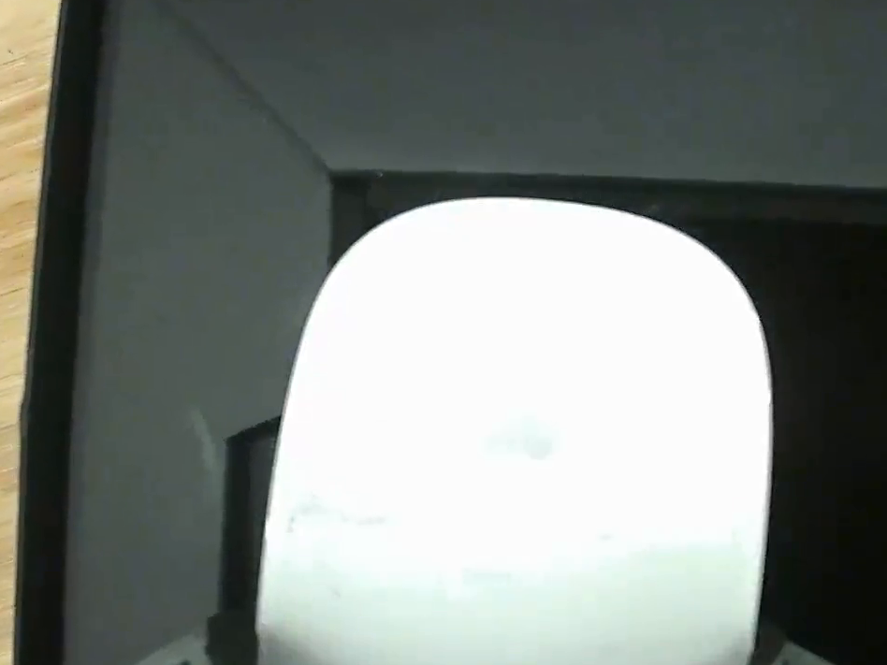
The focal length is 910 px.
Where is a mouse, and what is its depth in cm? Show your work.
Position in the image: (507, 578)
Endpoints: (259, 578), (753, 644)
Size in pixels = sqrt((753 - 259)^2 + (644 - 578)^2) = 498 px
Real size ≈ 5.6 cm
Distance = focal length * real size / size in pixels = 910 * 5.6 / 498 = 10.2 cm
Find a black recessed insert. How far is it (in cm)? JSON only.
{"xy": [216, 88], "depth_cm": 14.7}
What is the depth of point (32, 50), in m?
0.30
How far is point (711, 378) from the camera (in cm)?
10.1
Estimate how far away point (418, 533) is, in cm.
10.1
